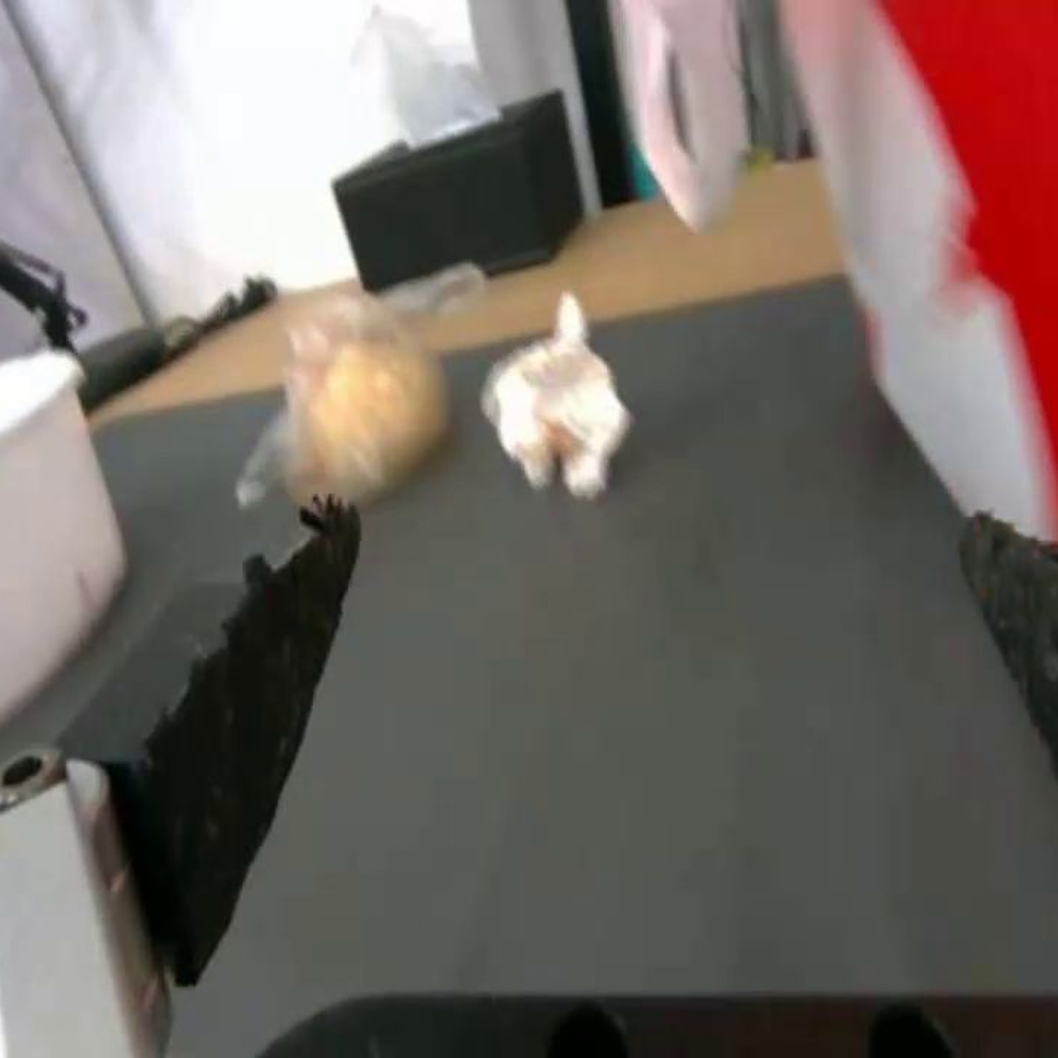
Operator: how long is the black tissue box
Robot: approximately 23.0 centimetres
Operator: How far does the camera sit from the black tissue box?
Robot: approximately 64.3 centimetres
